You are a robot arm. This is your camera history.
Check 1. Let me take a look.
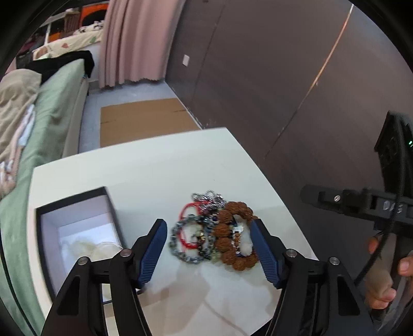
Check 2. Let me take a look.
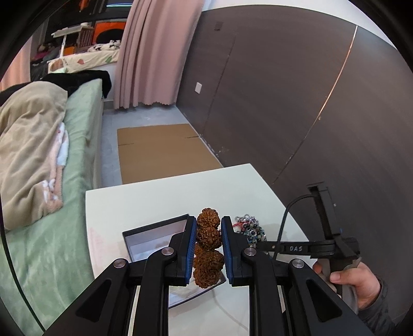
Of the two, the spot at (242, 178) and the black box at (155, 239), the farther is the spot at (242, 178).
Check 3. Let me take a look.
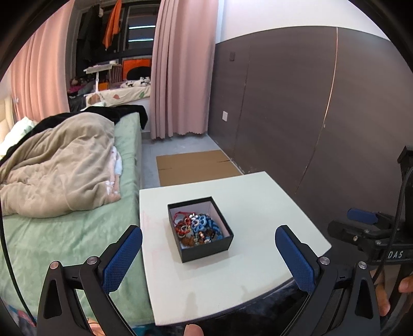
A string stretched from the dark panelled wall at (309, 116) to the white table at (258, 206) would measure 59 cm.
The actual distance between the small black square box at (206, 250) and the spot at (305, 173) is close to 72 cm.
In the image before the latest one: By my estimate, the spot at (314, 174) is 59 cm from the camera.
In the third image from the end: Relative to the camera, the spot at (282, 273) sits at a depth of 6 cm.
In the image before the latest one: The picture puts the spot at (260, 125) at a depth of 80 cm.
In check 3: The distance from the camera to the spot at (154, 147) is 162 cm.
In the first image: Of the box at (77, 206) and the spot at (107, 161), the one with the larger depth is the spot at (107, 161).
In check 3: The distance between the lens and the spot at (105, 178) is 42 cm.
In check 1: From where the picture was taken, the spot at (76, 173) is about 20 cm away.
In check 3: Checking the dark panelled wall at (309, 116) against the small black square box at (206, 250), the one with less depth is the small black square box.
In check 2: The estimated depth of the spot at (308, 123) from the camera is 57 cm.
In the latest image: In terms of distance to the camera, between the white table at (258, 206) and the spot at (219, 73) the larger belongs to the spot at (219, 73).
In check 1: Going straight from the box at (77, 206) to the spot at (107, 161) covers 11 cm.
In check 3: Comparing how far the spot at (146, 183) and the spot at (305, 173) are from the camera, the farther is the spot at (146, 183).
